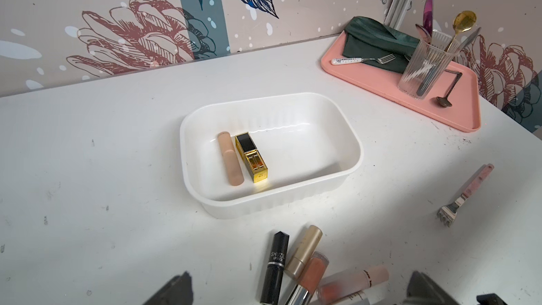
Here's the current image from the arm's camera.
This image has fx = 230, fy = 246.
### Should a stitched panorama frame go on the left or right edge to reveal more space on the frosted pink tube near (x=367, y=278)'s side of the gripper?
right

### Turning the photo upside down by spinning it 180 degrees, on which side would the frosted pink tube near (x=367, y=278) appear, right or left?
left

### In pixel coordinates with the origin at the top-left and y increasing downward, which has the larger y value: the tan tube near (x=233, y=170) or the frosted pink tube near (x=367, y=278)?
the frosted pink tube

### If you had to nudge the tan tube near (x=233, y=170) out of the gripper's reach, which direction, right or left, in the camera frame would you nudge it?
left

